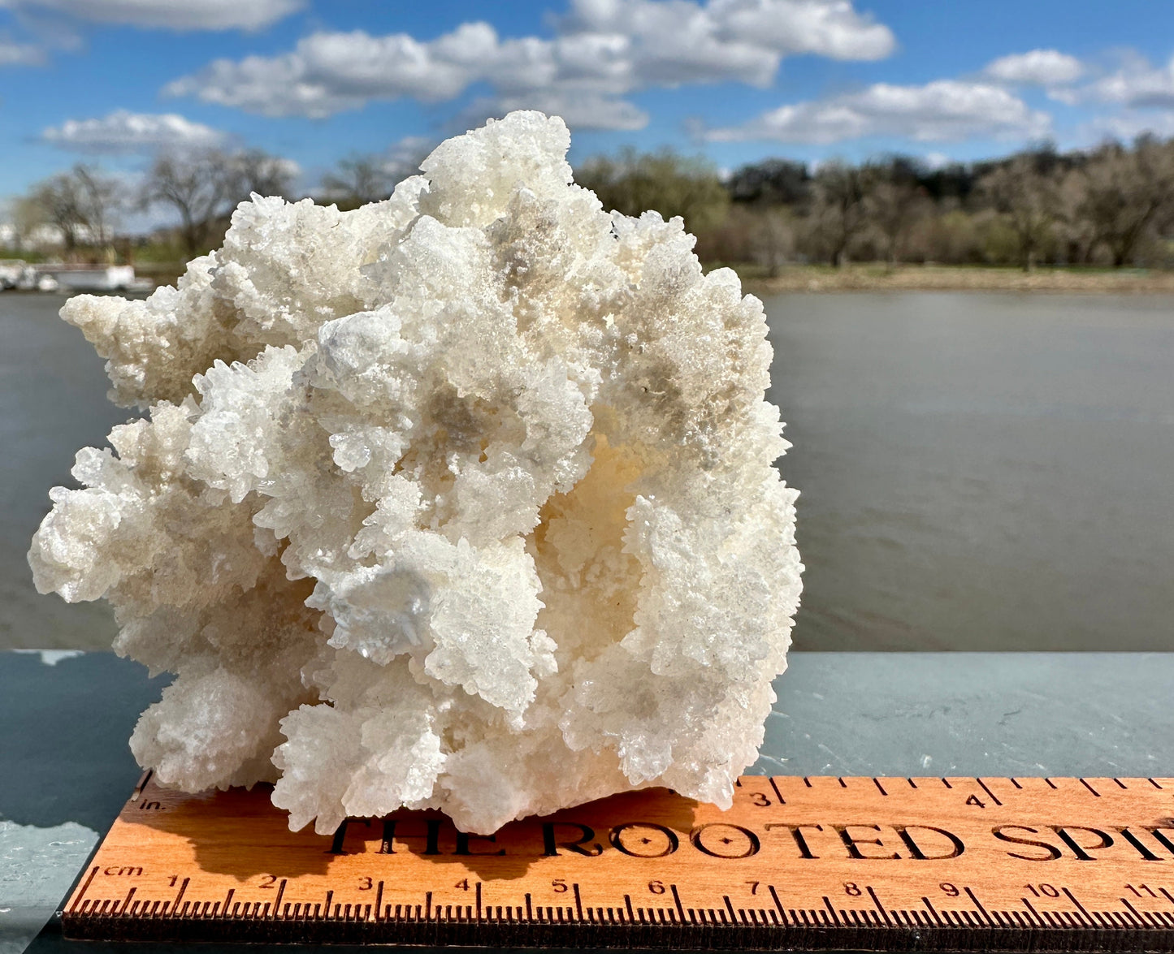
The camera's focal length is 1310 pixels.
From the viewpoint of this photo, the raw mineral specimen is 5.7 inches away.
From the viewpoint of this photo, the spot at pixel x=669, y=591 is 5.7 inches away.
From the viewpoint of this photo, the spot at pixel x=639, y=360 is 5.7 inches away.
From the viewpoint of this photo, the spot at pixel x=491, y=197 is 5.8 inches away.
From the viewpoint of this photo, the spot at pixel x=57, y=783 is 6.1 inches away.
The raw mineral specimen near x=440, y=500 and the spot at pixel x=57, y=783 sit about 2.3 inches from each other.
